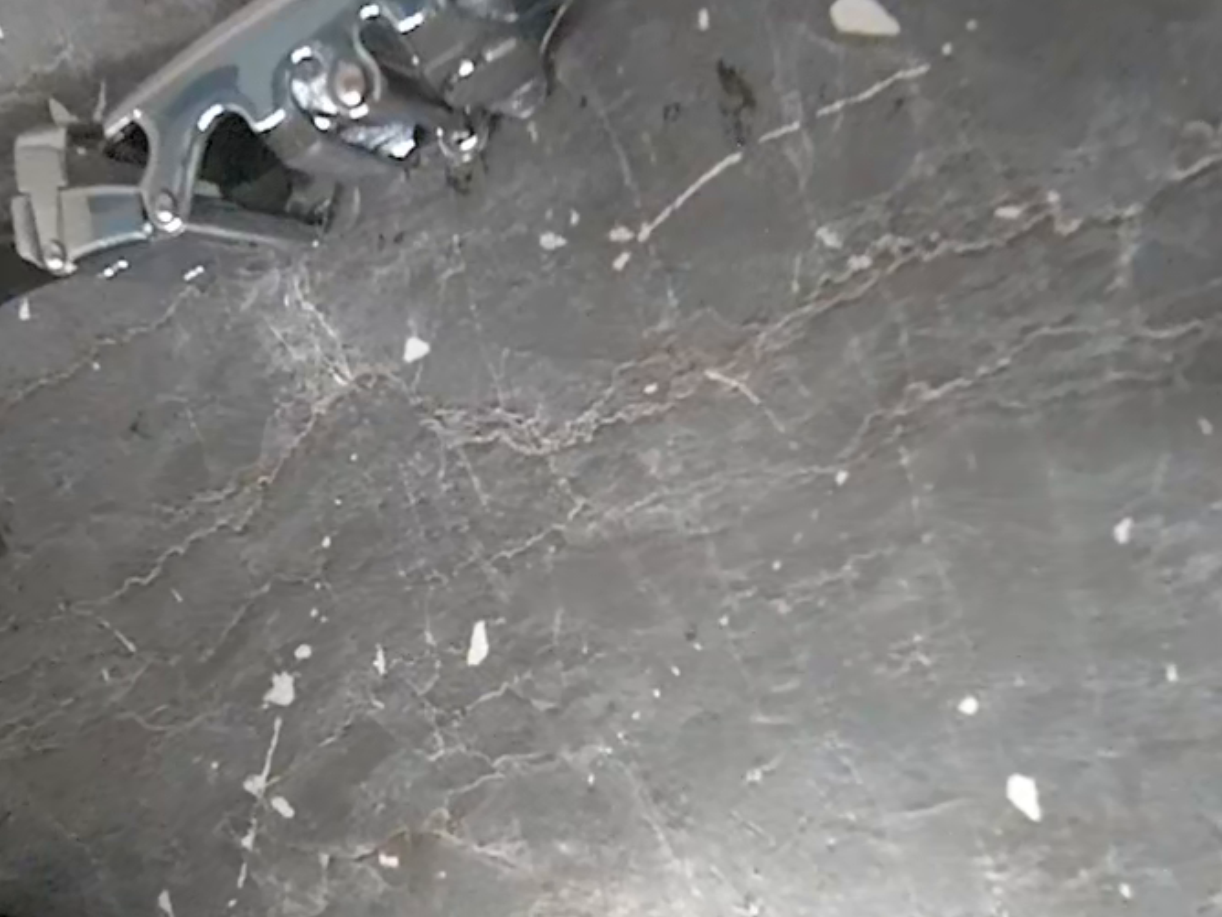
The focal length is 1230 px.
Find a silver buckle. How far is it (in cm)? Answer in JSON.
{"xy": [377, 63], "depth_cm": 17.0}
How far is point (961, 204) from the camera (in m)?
0.169
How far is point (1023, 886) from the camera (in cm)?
18.4
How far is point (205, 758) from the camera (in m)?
0.221
